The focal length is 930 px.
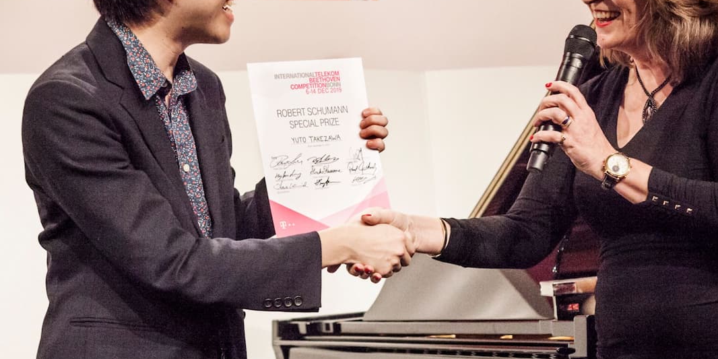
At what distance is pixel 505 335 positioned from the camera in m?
2.40

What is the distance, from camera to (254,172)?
4058 millimetres

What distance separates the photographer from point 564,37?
15.2 feet

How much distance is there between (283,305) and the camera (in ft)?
4.95

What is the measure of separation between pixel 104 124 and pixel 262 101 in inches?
12.8

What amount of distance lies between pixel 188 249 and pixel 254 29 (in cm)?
269

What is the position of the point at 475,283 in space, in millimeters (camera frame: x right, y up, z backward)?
(343, -304, -2722)

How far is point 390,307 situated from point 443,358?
0.39m

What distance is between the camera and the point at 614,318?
1.75 metres

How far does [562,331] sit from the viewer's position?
2.21 m

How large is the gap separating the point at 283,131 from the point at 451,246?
0.51 m

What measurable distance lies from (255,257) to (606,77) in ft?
3.02

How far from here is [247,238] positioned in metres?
1.85

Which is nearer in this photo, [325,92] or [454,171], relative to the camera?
[325,92]

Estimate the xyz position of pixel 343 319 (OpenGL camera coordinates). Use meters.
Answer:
(-0.05, -0.47, -3.12)

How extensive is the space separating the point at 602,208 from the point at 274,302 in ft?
2.22

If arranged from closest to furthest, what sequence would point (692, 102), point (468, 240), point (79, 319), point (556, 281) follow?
point (79, 319) < point (692, 102) < point (468, 240) < point (556, 281)

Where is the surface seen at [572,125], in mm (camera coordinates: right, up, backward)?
(362, 91, -1585)

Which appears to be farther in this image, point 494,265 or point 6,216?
point 6,216

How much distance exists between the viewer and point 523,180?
8.96ft

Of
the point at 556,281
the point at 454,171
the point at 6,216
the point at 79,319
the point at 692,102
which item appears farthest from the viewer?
the point at 454,171

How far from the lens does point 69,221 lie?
57.9 inches

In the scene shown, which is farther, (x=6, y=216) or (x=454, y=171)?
(x=454, y=171)
